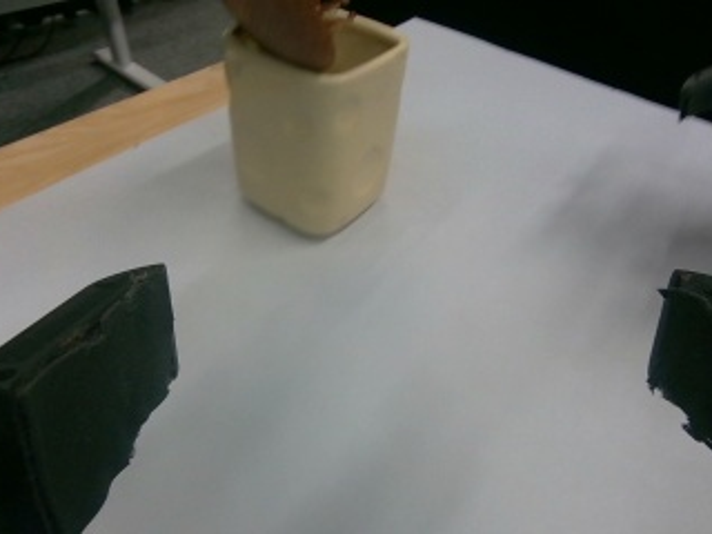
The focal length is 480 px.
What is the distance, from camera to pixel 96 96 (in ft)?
5.135

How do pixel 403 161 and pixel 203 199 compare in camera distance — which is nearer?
pixel 203 199

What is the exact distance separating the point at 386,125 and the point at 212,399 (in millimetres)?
180

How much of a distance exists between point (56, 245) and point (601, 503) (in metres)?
0.320

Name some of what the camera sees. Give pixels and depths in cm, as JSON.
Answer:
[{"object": "brush", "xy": [290, 30], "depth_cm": 21.7}, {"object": "cup", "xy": [314, 123], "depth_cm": 24.6}]

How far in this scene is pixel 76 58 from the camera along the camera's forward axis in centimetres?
171.9

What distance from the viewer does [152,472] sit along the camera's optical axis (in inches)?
8.07

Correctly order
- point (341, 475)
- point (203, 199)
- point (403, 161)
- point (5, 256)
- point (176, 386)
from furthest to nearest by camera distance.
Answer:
point (403, 161) → point (203, 199) → point (5, 256) → point (176, 386) → point (341, 475)

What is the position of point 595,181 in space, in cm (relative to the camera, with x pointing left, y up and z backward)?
(-19.4, 7.0, -38.7)

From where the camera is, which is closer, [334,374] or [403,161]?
[334,374]

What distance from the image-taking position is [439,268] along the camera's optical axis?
30.4 cm

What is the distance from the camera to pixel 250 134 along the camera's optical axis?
0.915 feet

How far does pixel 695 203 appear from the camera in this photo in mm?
378

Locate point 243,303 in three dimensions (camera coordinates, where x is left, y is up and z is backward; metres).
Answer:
(0.063, -0.021, -0.271)

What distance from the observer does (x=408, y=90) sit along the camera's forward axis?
46.5cm

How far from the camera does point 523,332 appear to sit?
0.900 ft

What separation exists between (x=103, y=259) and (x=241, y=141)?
106 millimetres

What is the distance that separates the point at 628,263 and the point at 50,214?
1.244ft
